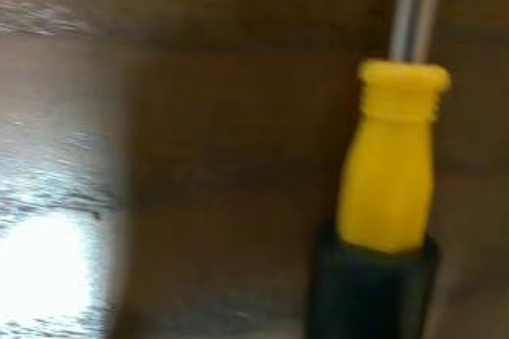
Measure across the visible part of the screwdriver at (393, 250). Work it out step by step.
Actual span ≈ 1.7 cm
Opposite edges: (321, 236), (439, 259)
Span in the image = √((439 - 321)² + (259 - 236)²) = 120 px
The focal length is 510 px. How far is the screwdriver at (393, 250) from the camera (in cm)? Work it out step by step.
Distance from the camera = focal length × actual span / span in the image = 510 × 1.7 / 120 = 7.2 cm
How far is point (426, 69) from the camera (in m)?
0.06
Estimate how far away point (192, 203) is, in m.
0.08
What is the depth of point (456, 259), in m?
0.09
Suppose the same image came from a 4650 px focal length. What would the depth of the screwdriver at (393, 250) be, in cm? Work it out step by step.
Distance from the camera = focal length × actual span / span in the image = 4650 × 1.7 / 120 = 65.9 cm
